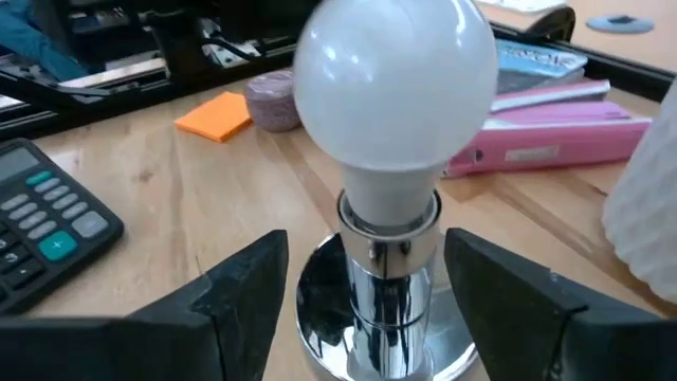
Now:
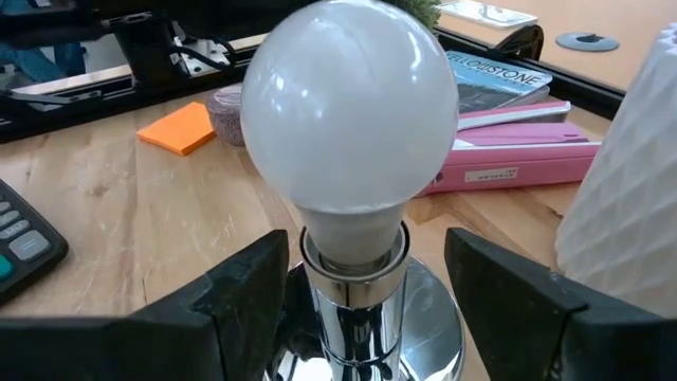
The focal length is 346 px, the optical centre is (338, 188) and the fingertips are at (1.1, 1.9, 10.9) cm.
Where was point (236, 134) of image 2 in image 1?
[273, 121]
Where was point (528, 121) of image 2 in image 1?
[565, 101]
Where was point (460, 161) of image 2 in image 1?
[499, 140]
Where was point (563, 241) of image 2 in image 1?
[611, 217]
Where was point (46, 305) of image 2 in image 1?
[109, 279]
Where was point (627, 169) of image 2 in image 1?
out of view
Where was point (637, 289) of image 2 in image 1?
out of view
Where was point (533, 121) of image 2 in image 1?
[571, 101]
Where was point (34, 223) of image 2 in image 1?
[91, 205]
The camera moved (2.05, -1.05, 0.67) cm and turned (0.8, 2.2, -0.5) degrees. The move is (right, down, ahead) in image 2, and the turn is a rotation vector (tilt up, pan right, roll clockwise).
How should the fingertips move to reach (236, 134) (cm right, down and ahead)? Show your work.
In image 1: (273, 121)
Lens distortion: small
Without the rotation = (273, 121) rotated by (-0.8, -2.2, 0.5) degrees = (260, 125)
Shift in x = 260 - 236 = 24 px
Pixels from centre = 260 - 338 = -78 px
Depth = (focal length · move right - pixels from centre · move ahead) / shift = (346 · 2.05 - (-78) · 0.67) / 24 = (709.3 - (-52.26)) / 24 = 761.56 / 24 = 31.7 cm
Right of the camera = (x - centre x) · depth / focal length = (236 - 338) · 31.7 / 346 = -9.3 cm
Down from the camera = (y - centre y) · depth / focal length = (134 - 188) · 31.7 / 346 = -4.9 cm
From the fingertips = (right, down, depth) - fingertips = (-9.3, -4.9, 31.7) - (1.1, 1.9, 10.9) = (-10.4, -6.8, 20.8) cm
Would the fingertips close on that exact spot? no
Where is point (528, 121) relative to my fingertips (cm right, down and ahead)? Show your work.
In image 1: (565, 101)
Lens distortion: small, but the parallax is too slight for a reliable depth
Depth ≈ 27.6 cm
Right of the camera ≈ 15.3 cm
Down from the camera ≈ -5.4 cm
From the fingertips = (right, down, depth) - fingertips = (15.3, -5.4, 27.6) - (1.1, 1.9, 10.9) = (14.2, -7.3, 16.7) cm
Would the fingertips close on that exact spot? no
